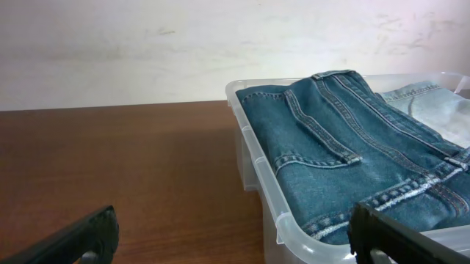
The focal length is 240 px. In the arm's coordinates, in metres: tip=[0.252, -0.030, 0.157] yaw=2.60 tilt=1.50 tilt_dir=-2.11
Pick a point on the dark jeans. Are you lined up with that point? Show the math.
Dark jeans: at (345, 153)
Going straight down, the gripper lands: below the picture
Gap right in the picture ≈ 0.101 m
Gap up in the picture ≈ 0.112 m
Picture right, in the arm's axes = (cos(yaw), sin(yaw)) = (cos(2.60), sin(2.60)) = (-0.857, 0.516)
Picture up, in the arm's axes = (-sin(yaw), cos(yaw)) = (-0.516, -0.857)
Move = gap right * picture right + gap up * picture up = 0.101 * (-0.857, 0.516) + 0.112 * (-0.516, -0.857) = (-0.144, -0.044) m
Goal = tip + move = (0.252, -0.030) + (-0.144, -0.044) = (0.108, -0.074) m
Distance to move = sqrt((-0.144)^2 + (-0.044)^2) = 0.151 m
Lined up (within 0.02 m)? 0.151 >= 0.02, so no
